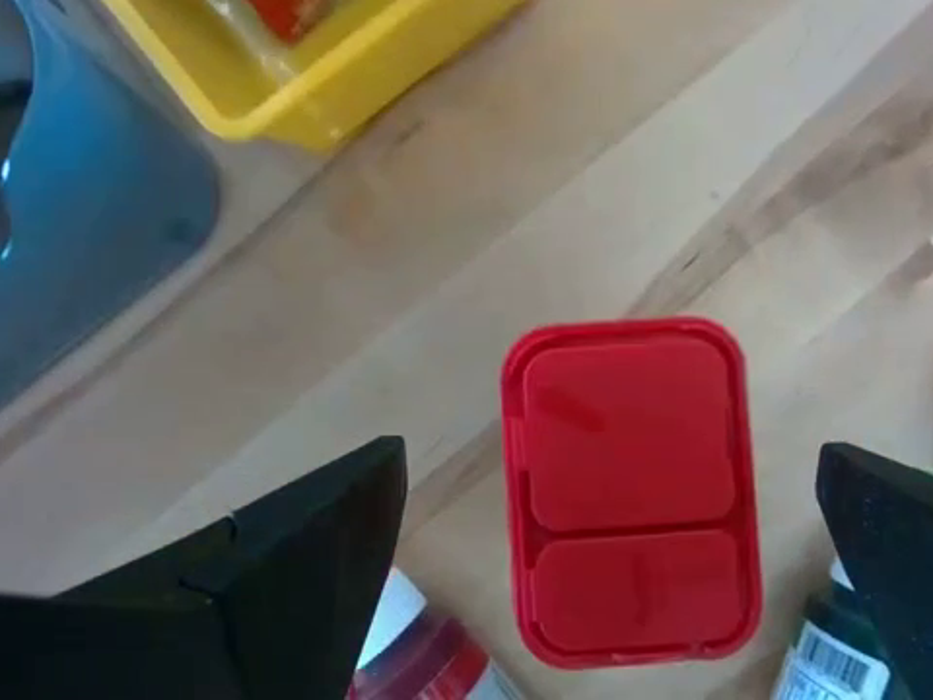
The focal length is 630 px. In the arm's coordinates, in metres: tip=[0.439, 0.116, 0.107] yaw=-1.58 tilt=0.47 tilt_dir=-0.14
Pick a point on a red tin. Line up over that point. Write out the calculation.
Red tin: pixel (630, 485)
Spot straight below the gripper: (610, 463)
Error right in the image ≈ 0.004 m
Error up in the image ≈ -0.004 m
Image right, in the arm's axes = (cos(yaw), sin(yaw)) = (cos(-1.58), sin(-1.58)) = (-0.009, -1.000)
Image up, in the arm's axes = (-sin(yaw), cos(yaw)) = (1.000, -0.009)
Move = error right × image right + error up × image up = 0.004 × (-0.009, -1.000) + (-0.004) × (1.000, -0.009) = (-0.004, -0.004) m
Target = tip + move = (0.439, 0.116) + (-0.004, -0.004) = (0.435, 0.112) m
Distance to move = √((-0.004)² + (-0.004)²) = 0.006 m
Lined up to begin with (within 0.02 m)? 0.006 < 0.02, so yes
